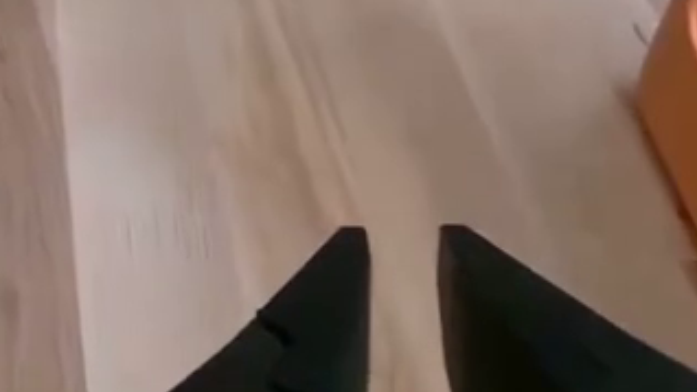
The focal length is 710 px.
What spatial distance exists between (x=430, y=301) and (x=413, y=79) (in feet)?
0.26

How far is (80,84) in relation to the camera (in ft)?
0.76

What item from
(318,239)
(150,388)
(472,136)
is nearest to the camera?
(150,388)

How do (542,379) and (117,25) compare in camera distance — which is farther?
(117,25)

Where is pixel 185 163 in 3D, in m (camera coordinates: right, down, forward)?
(-0.051, -0.011, 0.223)

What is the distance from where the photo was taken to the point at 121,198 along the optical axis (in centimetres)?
21.5

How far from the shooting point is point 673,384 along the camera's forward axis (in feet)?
0.20

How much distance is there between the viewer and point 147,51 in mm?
241

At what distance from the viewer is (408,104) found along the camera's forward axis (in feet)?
0.80

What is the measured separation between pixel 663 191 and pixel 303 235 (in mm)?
120

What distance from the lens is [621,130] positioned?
0.25 meters

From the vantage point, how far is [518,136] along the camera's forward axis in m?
0.24

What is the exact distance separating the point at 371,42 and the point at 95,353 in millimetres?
137

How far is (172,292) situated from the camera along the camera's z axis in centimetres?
20.4

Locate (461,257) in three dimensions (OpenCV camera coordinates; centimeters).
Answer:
(1.4, 0.8, 9.2)

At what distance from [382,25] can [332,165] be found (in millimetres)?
63

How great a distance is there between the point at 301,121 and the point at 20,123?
0.09 m

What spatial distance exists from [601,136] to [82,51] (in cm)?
18.1

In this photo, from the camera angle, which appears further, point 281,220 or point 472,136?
point 472,136

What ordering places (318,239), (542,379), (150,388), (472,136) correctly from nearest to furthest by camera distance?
(542,379) → (150,388) → (318,239) → (472,136)

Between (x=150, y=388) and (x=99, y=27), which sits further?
(x=99, y=27)

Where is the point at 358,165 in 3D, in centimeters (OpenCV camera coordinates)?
(0.3, -1.0, 23.0)

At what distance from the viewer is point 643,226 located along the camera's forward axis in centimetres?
23.0
